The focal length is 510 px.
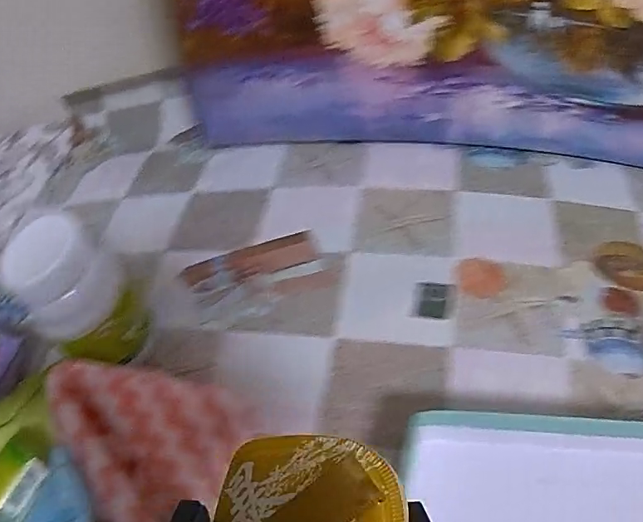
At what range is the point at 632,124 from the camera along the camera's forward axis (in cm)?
32.9

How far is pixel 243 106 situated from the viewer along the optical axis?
0.40m

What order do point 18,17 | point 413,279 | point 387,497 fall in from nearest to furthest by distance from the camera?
point 387,497
point 413,279
point 18,17

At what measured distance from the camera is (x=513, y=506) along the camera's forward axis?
0.687ft

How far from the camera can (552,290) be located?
0.942ft

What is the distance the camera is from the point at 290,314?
30.7cm

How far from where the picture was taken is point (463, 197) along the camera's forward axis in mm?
345

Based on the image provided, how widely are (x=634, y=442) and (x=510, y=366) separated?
0.264 ft

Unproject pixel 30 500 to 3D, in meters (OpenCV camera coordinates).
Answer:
(-0.162, 0.125, 0.225)

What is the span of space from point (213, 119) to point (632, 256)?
333 mm

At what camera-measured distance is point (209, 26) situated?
0.37 metres

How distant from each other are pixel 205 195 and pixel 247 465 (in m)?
0.31

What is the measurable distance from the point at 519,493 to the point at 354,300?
146 millimetres

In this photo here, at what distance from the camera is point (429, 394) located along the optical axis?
25.8 centimetres

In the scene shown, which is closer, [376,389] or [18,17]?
[376,389]

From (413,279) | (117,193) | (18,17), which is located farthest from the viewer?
(18,17)

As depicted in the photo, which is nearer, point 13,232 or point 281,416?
point 281,416

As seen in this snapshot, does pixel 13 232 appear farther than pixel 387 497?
Yes

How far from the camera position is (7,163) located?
52.2 cm

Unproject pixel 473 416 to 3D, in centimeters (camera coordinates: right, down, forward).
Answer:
(7.0, 6.8, 21.6)

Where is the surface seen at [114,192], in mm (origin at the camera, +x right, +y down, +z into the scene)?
(-180, -67, 425)

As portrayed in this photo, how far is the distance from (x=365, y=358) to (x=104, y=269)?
15.2cm

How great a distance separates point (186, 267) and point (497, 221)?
21.3 centimetres
